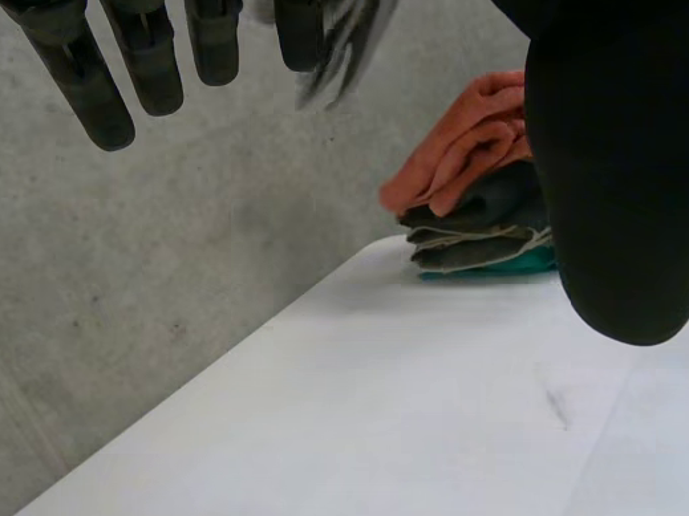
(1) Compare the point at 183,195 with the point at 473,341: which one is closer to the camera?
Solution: point at 473,341
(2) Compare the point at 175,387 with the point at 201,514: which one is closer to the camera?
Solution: point at 201,514
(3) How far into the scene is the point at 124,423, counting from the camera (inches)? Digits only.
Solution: 26.0
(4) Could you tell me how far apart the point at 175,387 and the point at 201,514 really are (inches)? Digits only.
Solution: 12.1
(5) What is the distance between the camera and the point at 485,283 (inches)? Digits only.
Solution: 25.1
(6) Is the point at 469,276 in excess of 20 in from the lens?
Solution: Yes.
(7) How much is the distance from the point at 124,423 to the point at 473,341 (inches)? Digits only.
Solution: 18.0
